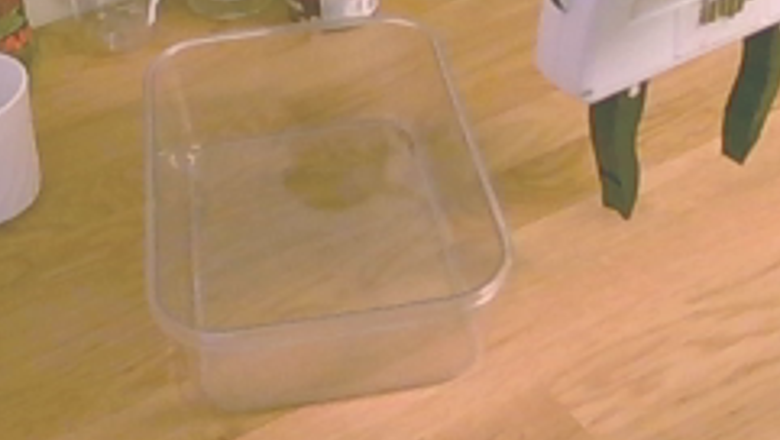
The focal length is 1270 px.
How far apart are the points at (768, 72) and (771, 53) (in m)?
0.01
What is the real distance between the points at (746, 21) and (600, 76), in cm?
9.6
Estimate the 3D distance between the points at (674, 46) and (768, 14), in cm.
6.5
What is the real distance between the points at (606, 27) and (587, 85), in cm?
3.0
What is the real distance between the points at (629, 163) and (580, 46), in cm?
10.1
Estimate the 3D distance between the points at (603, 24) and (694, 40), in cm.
6.8
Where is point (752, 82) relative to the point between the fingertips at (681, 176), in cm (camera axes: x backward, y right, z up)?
1.6, 3.5, 5.2
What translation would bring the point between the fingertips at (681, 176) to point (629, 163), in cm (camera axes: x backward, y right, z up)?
5.2, -3.9, 0.9
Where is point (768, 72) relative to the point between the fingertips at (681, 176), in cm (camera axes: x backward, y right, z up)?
2.2, 4.2, 5.7
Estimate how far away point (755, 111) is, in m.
0.70
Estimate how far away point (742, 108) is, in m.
0.71
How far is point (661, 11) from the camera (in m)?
0.60
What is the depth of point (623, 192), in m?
0.68
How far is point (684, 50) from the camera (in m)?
0.63
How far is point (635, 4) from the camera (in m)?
0.59
